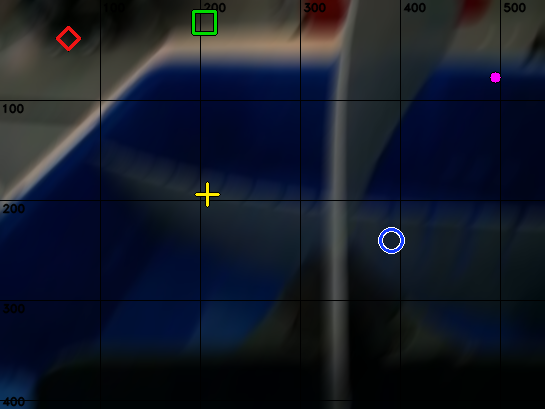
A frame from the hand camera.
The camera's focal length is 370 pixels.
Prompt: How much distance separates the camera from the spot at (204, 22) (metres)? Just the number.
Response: 2.995

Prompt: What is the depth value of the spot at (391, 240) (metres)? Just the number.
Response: 0.315

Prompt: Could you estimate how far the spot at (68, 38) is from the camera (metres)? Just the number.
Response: 3.361

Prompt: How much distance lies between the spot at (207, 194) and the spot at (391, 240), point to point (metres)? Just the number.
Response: 0.183

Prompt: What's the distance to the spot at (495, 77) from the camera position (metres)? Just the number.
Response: 0.345

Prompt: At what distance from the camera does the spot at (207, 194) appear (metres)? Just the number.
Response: 0.374

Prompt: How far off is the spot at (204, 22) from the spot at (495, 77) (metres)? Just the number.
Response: 3.062

